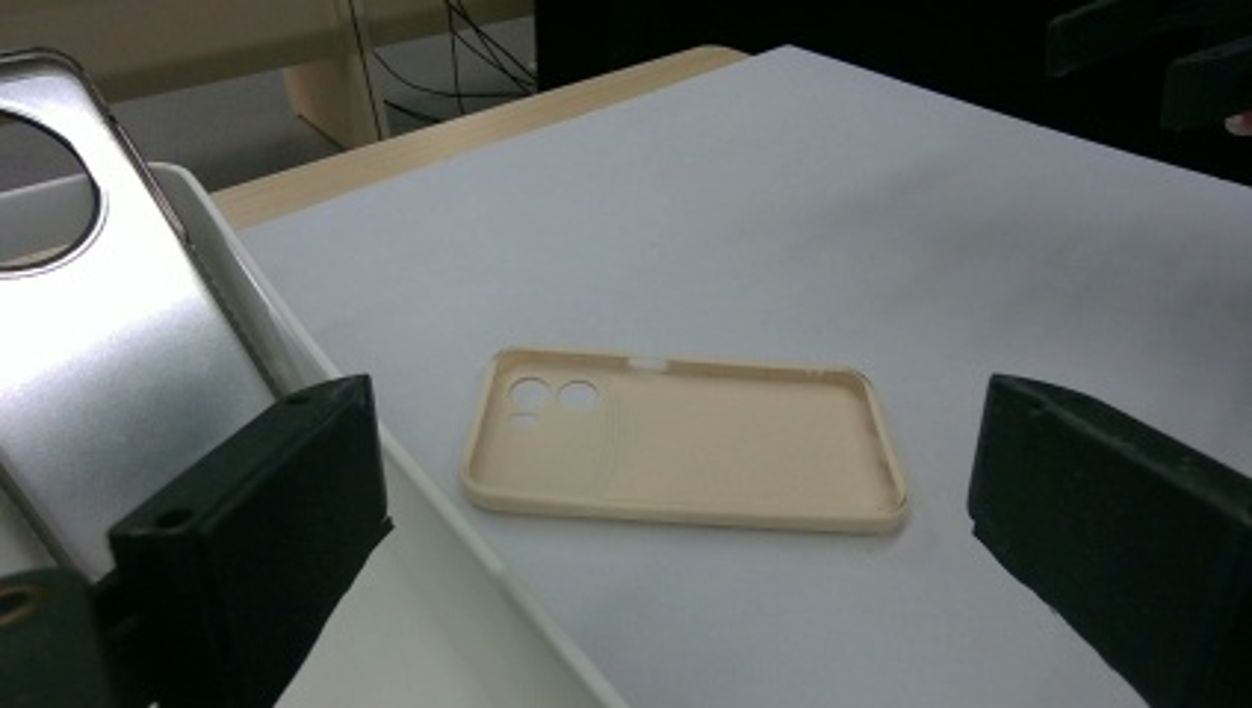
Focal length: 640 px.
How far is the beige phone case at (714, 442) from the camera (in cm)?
25.8
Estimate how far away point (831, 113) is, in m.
0.532
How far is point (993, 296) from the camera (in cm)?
35.1
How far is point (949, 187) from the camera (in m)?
0.442
